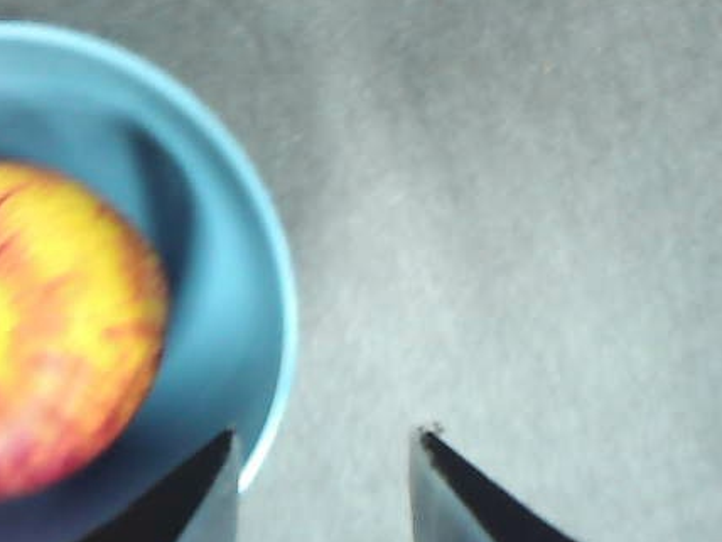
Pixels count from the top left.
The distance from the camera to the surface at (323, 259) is 0.214 meters.
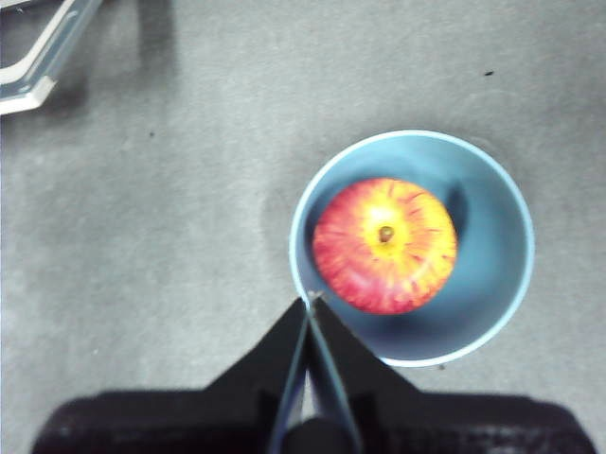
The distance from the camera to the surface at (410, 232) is 0.209 meters.
